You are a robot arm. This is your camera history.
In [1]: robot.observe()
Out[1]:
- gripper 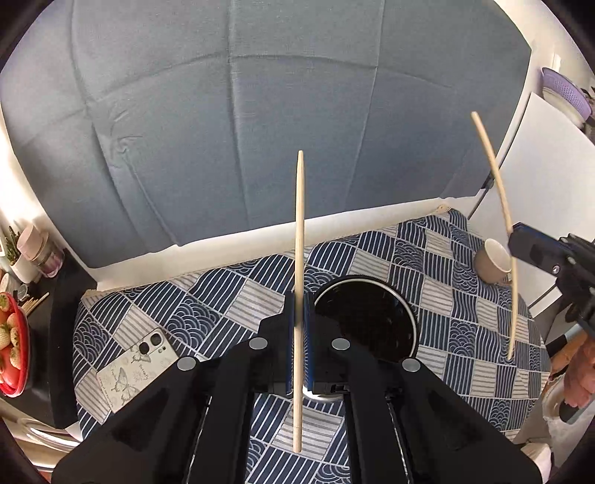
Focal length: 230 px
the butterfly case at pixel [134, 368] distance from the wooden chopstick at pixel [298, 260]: 32.1 centimetres
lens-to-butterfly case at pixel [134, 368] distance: 23.9 centimetres
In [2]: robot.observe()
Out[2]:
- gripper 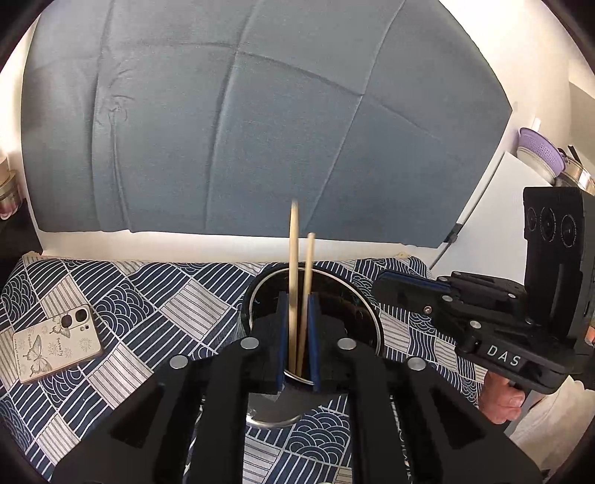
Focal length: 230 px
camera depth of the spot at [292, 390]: 11.2 centimetres
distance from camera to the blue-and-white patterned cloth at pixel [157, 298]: 27.0 centimetres
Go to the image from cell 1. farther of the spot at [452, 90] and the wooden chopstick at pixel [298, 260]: the spot at [452, 90]
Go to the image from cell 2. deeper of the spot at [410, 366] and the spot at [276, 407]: the spot at [276, 407]
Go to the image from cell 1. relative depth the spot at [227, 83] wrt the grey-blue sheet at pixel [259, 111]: -4.4 centimetres
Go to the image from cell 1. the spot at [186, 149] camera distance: 26.6 centimetres
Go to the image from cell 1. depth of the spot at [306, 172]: 36.8 centimetres
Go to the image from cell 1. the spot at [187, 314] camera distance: 31.9 centimetres
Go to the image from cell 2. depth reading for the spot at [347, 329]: 18.8 centimetres
